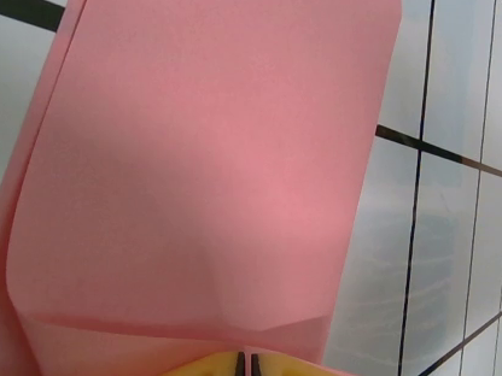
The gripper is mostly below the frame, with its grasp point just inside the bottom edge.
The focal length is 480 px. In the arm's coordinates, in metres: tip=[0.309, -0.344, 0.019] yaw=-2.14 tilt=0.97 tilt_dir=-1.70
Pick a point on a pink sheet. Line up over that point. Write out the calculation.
Pink sheet: pixel (169, 222)
Going straight down, the gripper lands at: (210, 360)
Gap right in the picture ≈ -0.011 m
Gap up in the picture ≈ 0.031 m
Picture right, in the arm's axes = (cos(yaw), sin(yaw)) = (cos(-2.14), sin(-2.14)) = (-0.539, -0.842)
Picture up, in the arm's axes = (-sin(yaw), cos(yaw)) = (0.842, -0.539)
Move = gap right × picture right + gap up × picture up = -0.011 × (-0.539, -0.842) + 0.031 × (0.842, -0.539) = (0.032, -0.007) m
New position = tip + move = (0.309, -0.344) + (0.032, -0.007) = (0.341, -0.351) m
Distance to move = √(0.032² + (-0.007)²) = 0.033 m
Lined up before moving (within 0.02 m)? 0.033 ≥ 0.02, so no
